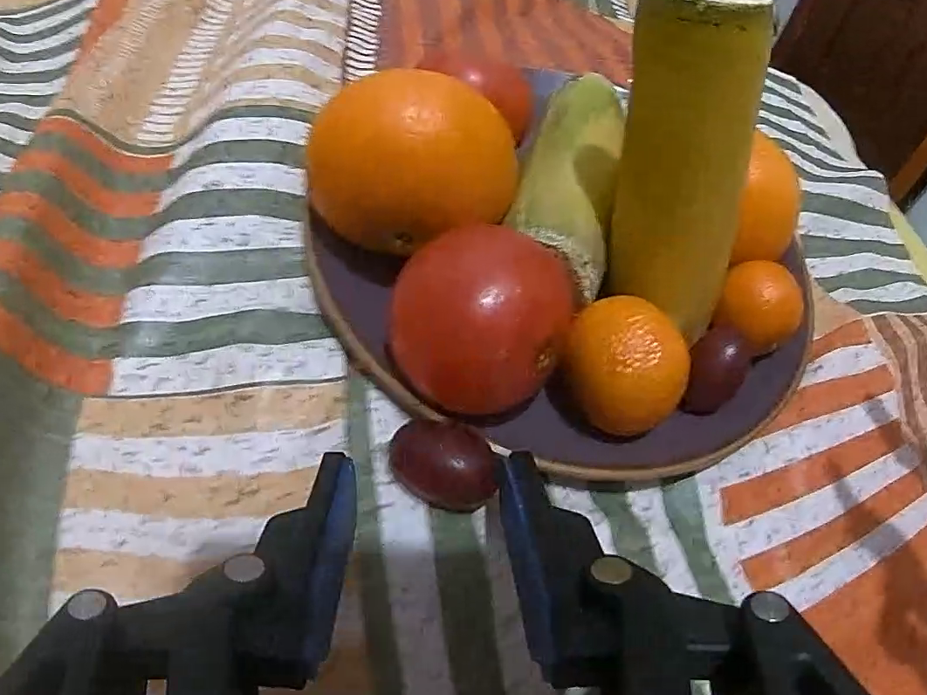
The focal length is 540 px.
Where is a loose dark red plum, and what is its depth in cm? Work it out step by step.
Location: (443, 462)
Endpoints: (437, 508), (448, 421)
Apparent size = √((448 − 437)² + (508 − 421)²) = 88 px
Real size ≈ 2.1 cm
Distance from the camera = focal length × real size / apparent size = 540 × 2.1 / 88 = 12.9 cm
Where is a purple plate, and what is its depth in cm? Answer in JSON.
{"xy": [639, 445], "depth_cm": 13.7}
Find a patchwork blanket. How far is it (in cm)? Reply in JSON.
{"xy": [124, 223], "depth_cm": 17.5}
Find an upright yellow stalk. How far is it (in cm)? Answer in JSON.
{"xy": [687, 143], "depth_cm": 11.4}
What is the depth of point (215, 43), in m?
0.242
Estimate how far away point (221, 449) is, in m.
0.137
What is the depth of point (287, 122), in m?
0.193
